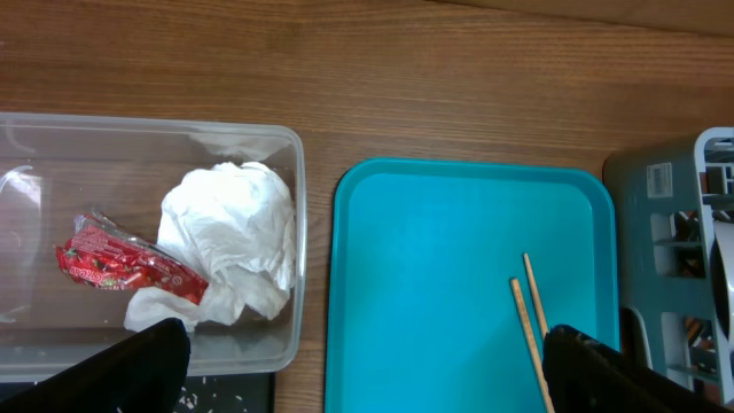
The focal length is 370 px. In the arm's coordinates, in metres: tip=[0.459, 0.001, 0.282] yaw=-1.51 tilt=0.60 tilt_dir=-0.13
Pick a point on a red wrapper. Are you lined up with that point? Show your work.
Red wrapper: pixel (110, 259)
Spot straight below the gripper: (331, 279)
Offset right in the image ≈ -0.194 m
Offset up in the image ≈ 0.017 m
Image right, in the arm's axes = (cos(yaw), sin(yaw)) = (cos(-1.51), sin(-1.51)) = (0.061, -0.998)
Image up, in the arm's axes = (-sin(yaw), cos(yaw)) = (0.998, 0.061)
Move = offset right · image right + offset up · image up = -0.194 · (0.061, -0.998) + 0.017 · (0.998, 0.061) = (0.005, 0.195) m
New position = tip + move = (0.459, 0.001) + (0.005, 0.195) = (0.464, 0.196) m
Length of the move = √(0.005² + 0.195²) = 0.195 m
Lined up (within 0.02 m)? 0.195 ≥ 0.02, so no
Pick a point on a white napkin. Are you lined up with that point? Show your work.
White napkin: pixel (227, 219)
Spot straight below the gripper: (331, 279)
Offset right in the image ≈ -0.098 m
Offset up in the image ≈ 0.055 m
Image right, in the arm's axes = (cos(yaw), sin(yaw)) = (cos(-1.51), sin(-1.51)) = (0.061, -0.998)
Image up, in the arm's axes = (-sin(yaw), cos(yaw)) = (0.998, 0.061)
Move = offset right · image right + offset up · image up = -0.098 · (0.061, -0.998) + 0.055 · (0.998, 0.061) = (0.049, 0.101) m
New position = tip + move = (0.459, 0.001) + (0.049, 0.101) = (0.508, 0.102) m
Length of the move = √(0.049² + 0.101²) = 0.112 m
Lined up (within 0.02 m)? 0.112 ≥ 0.02, so no
